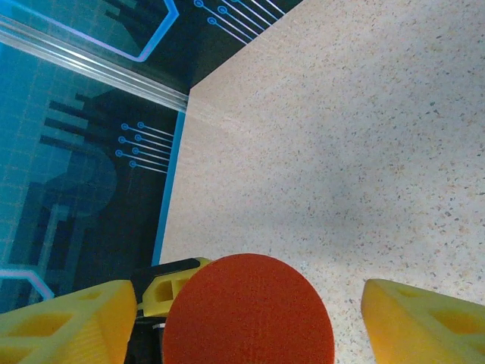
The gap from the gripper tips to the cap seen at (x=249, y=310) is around 0.5 centimetres.
